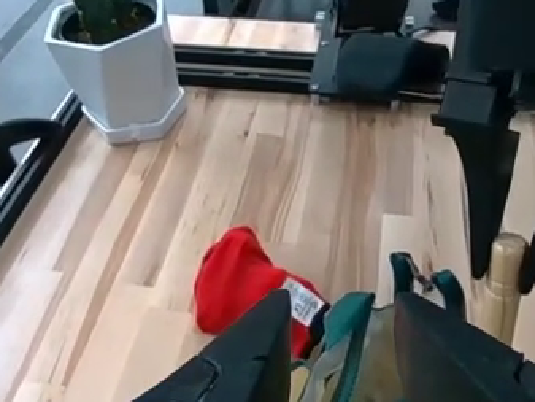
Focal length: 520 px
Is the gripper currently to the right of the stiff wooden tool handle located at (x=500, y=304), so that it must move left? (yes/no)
No
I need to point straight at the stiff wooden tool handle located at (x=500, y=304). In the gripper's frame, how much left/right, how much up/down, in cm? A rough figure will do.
Right: 9cm and down: 6cm
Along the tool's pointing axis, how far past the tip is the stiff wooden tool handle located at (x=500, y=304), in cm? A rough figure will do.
~12cm
